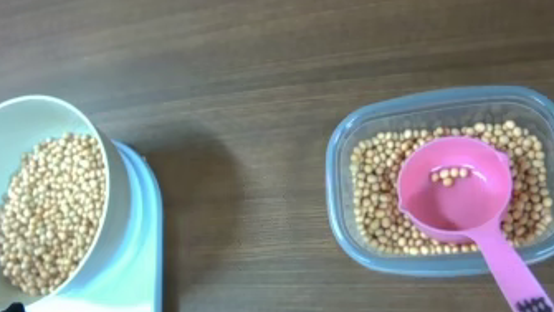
Question: Is the surface at 281,73 more remote from the camera than the surface at 553,167? Format: JSON
Answer: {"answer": true}

Question: Is the surface at 516,268 more remote from the camera than the surface at 167,248? Format: JSON
Answer: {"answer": false}

Question: Looking at this photo, what's the depth of the surface at 230,284? [mm] Roughly is fine. Format: JSON
Answer: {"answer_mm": 451}

Question: Looking at this photo, what's the depth of the surface at 346,113? [mm] Roughly is fine. Format: JSON
Answer: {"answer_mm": 456}

Question: Estimate depth: the surface at 270,258. [mm] Roughly is fine. Format: JSON
Answer: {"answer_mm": 446}

Question: what is distance between the surface at 516,268 and the surface at 230,284
[mm] Roughly is fine. Format: JSON
Answer: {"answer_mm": 230}

Question: How far does the surface at 346,113 sit from the surface at 270,258? [mm] Roughly is fine. Format: JSON
Answer: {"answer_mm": 138}

